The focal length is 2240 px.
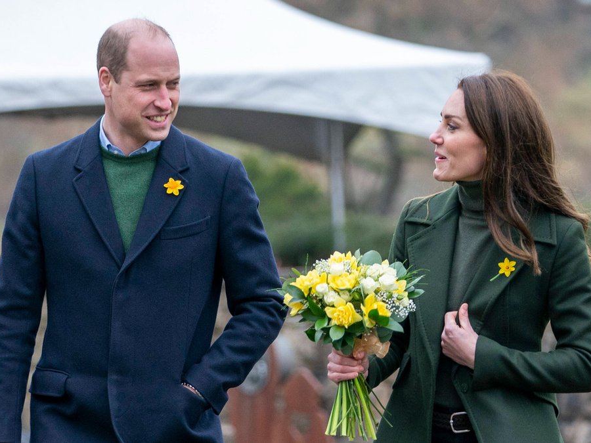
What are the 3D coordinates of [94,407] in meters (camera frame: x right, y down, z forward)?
(-0.62, 0.58, 6.93)

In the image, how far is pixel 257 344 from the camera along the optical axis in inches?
287

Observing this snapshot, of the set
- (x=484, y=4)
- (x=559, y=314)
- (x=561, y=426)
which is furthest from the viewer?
(x=484, y=4)

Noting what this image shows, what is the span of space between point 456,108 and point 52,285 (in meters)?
1.41

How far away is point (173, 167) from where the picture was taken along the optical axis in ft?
23.8

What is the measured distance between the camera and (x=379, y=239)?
19.2 m

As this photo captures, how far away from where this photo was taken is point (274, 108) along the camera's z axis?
18906mm

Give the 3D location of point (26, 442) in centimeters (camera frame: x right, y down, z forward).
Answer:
(-185, 152, 1543)

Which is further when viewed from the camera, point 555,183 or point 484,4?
point 484,4

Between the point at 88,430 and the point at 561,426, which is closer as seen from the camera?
the point at 88,430

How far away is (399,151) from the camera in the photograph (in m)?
40.2

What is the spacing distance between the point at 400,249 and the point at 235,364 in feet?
2.81

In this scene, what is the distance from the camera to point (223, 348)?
7.17m

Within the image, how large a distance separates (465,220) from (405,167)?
132ft

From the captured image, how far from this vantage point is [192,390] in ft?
23.0

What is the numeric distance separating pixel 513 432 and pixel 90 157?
165cm

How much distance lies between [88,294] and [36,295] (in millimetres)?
272

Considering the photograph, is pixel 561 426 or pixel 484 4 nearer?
pixel 561 426

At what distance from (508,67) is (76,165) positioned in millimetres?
40400

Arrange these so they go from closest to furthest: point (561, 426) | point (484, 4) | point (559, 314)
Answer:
point (559, 314), point (561, 426), point (484, 4)

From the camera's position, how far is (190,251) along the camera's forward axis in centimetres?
713

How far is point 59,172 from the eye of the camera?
7.30 metres

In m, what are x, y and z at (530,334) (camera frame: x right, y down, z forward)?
(0.74, 0.35, 7.04)
